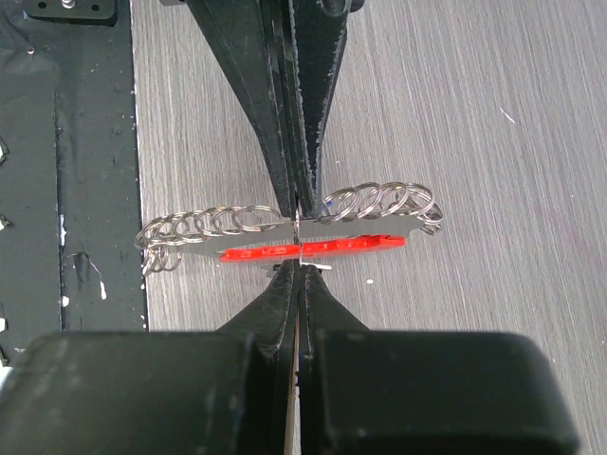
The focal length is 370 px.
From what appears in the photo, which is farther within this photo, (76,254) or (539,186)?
(539,186)

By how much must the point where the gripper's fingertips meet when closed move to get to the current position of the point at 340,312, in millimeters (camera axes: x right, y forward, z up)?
(12, -56, -3)

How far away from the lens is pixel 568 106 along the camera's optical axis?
0.42m

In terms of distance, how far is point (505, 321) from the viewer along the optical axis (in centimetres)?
35.8

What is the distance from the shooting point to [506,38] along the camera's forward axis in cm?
41.3

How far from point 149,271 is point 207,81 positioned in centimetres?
17.3

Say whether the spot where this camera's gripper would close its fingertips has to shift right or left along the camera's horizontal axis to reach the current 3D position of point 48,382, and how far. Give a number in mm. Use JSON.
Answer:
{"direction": "left", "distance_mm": 19}

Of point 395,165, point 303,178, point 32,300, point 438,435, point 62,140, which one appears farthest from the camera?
point 395,165

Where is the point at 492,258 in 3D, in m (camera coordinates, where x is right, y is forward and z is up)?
(0.186, 0.366, -0.031)

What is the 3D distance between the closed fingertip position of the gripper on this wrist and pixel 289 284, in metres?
0.03

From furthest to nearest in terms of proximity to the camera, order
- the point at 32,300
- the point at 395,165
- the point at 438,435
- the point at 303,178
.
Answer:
the point at 395,165, the point at 32,300, the point at 303,178, the point at 438,435

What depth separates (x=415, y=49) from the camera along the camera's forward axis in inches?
15.13

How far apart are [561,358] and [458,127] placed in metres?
0.25

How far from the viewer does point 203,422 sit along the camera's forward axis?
30 mm

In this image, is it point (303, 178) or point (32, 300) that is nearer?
point (303, 178)

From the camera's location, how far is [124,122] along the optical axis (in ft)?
1.02

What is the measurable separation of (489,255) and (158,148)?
1.068 feet

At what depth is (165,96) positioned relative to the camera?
0.32 meters

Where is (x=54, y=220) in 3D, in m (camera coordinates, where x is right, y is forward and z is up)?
(-0.195, 0.287, 0.005)

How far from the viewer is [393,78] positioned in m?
0.37

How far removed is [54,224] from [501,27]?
0.49m

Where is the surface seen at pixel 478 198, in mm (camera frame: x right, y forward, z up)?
(175, 373, 29)

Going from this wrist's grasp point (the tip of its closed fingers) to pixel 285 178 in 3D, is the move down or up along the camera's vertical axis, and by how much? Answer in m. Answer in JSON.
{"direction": "up", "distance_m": 0.034}

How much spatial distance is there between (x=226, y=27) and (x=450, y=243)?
318mm

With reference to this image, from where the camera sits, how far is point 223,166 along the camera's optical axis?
0.32 meters

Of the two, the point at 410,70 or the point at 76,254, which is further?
the point at 410,70
